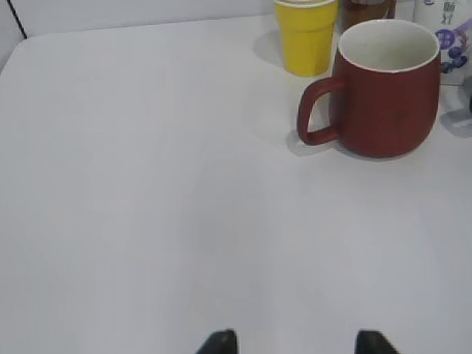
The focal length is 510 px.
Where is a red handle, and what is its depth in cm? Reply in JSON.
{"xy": [321, 87], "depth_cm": 38.5}
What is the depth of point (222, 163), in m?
0.431
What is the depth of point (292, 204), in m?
0.392
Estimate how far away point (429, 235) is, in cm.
36.4
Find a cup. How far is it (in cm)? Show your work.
Position in the image: (383, 83)
Edge pixels: (329, 77), (437, 99)
Span in pixels = sqrt((437 - 329)^2 + (99 - 77)^2) = 110 px
Actual span ≈ 8.6 cm
Depth = focal length * actual span / span in pixels = 510 * 8.6 / 110 = 39.9 cm
